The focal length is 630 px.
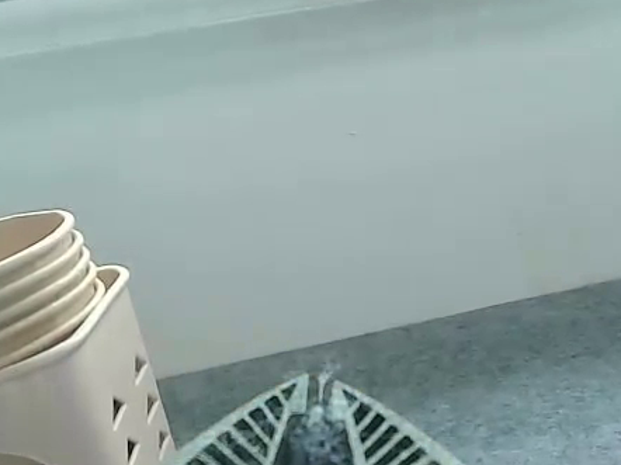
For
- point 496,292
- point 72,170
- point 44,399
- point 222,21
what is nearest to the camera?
point 44,399

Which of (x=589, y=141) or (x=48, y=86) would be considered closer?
(x=48, y=86)

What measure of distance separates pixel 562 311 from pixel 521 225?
0.07 meters

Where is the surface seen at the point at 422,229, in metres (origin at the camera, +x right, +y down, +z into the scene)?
(0.084, -0.002, 0.473)

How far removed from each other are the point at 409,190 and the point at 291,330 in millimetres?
141

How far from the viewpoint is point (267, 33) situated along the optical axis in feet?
1.37

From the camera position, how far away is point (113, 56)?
1.369ft

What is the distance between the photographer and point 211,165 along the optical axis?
1.460 feet

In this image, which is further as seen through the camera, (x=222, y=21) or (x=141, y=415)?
(x=222, y=21)

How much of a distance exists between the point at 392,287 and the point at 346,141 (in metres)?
0.12

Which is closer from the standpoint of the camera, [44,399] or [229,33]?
[44,399]

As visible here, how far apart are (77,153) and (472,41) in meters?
0.27

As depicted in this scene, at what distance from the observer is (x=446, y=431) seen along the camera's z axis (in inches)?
14.14

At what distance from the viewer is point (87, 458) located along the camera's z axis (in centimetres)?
19.0

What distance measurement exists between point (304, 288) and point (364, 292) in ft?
0.15

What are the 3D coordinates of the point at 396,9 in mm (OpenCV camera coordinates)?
(57, -145, 419)

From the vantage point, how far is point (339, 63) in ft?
1.41

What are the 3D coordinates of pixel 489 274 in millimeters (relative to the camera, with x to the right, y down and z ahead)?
(142, 33, 490)

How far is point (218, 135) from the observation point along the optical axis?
0.44 m

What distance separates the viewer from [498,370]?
40.9cm

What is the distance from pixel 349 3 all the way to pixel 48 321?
299 millimetres

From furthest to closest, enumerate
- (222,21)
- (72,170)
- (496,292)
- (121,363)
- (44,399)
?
(496,292)
(72,170)
(222,21)
(121,363)
(44,399)

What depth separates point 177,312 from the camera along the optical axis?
47.7 centimetres
